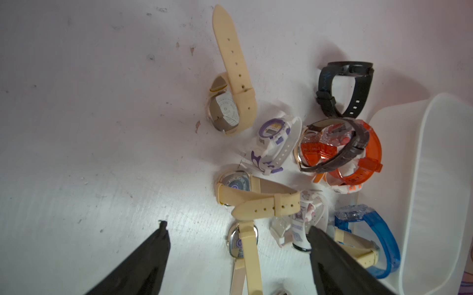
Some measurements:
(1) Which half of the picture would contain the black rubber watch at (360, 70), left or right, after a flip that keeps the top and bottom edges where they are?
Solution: left
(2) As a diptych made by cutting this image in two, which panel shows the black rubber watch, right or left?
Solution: right
